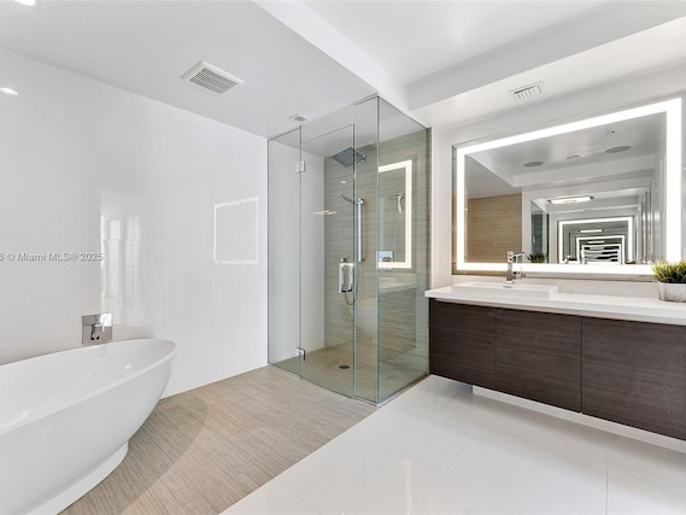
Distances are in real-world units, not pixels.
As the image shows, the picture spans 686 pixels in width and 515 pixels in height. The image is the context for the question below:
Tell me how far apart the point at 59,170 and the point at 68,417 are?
167cm

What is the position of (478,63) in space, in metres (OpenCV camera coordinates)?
(0.98, -1.41, 2.34)

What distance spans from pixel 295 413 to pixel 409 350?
115 cm

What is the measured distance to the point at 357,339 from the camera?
2.81 meters

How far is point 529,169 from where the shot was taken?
105 inches

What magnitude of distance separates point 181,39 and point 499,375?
3.06 m

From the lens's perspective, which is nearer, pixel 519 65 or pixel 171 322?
pixel 519 65

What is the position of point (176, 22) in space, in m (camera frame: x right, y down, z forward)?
(-0.90, -1.27, 1.68)

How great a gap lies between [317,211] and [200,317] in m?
1.49

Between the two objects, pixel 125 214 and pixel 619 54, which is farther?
pixel 125 214

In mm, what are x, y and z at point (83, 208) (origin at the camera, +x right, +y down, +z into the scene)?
(-1850, -351, 2208)

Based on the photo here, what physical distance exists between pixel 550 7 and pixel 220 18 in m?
1.86

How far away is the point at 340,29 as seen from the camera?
2015 millimetres

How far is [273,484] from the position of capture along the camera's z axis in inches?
64.8

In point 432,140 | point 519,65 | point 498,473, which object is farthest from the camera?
point 432,140

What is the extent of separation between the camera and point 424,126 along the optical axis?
306cm

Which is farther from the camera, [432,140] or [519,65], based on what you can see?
[432,140]

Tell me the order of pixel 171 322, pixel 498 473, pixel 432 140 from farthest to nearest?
pixel 432 140, pixel 171 322, pixel 498 473

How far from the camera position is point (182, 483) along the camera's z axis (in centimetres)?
165

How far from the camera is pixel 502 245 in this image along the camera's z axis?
9.21 ft

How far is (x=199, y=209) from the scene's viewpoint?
9.34 feet

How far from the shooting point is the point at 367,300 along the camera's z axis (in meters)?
2.73

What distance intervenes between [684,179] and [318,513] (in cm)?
288
